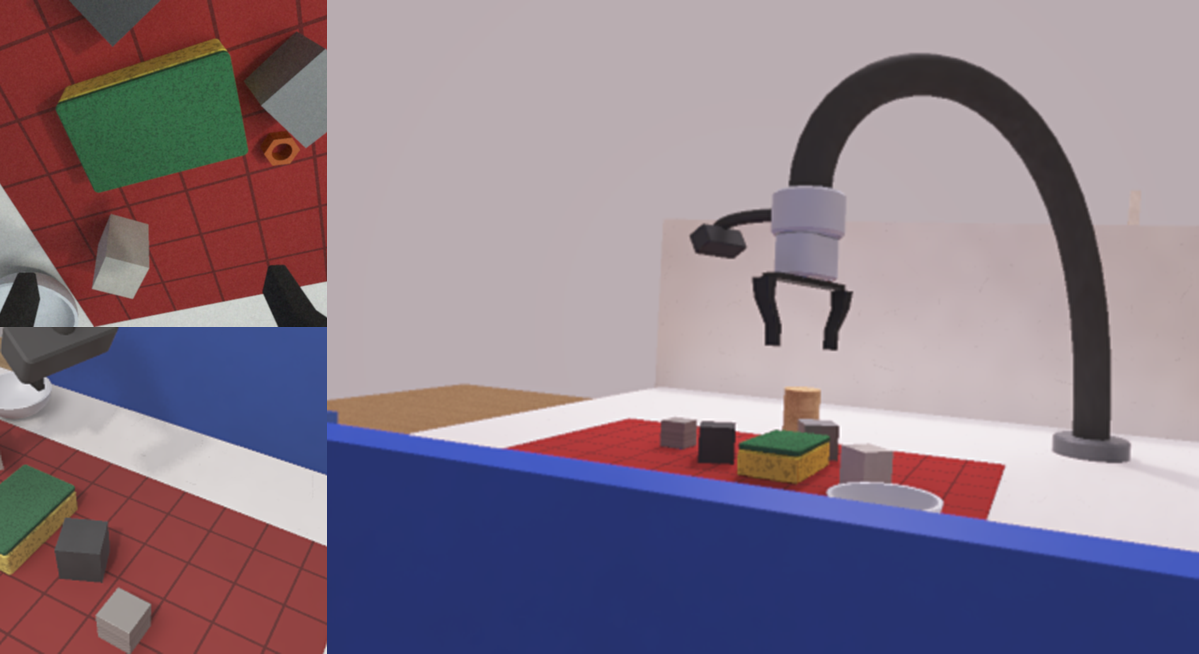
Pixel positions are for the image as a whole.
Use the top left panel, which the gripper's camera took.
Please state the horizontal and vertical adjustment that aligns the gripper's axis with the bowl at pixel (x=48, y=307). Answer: 3.1in left, 6.7in down
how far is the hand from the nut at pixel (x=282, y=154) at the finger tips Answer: 5.9in
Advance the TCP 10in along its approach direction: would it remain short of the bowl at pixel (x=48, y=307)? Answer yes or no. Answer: No
